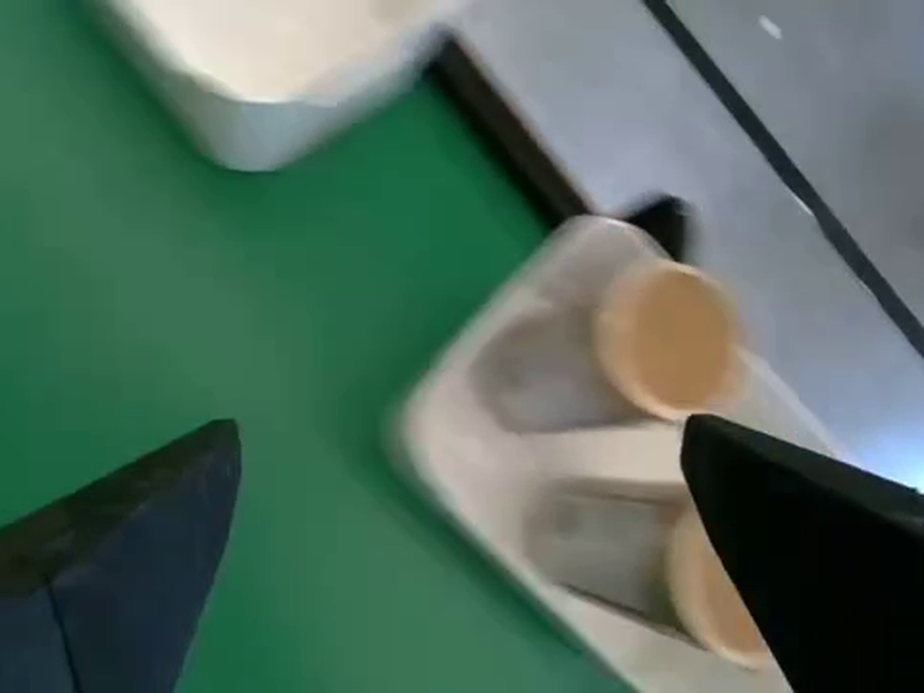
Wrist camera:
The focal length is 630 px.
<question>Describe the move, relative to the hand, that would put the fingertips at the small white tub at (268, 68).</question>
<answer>That's 3.0 inches to the left, 3.0 inches up and 9.9 inches forward.</answer>
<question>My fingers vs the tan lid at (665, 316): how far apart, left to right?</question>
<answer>Roughly 3.4 inches to the right for the tan lid at (665, 316).</answer>
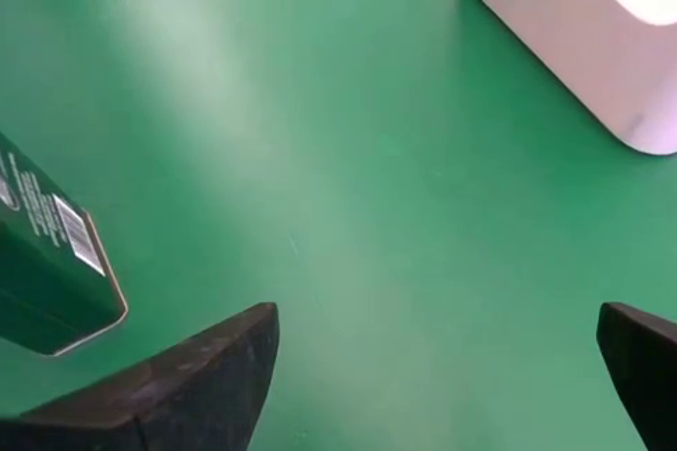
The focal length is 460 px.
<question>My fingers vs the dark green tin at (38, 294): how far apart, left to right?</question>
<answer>Roughly 4.6 inches to the left for the dark green tin.</answer>
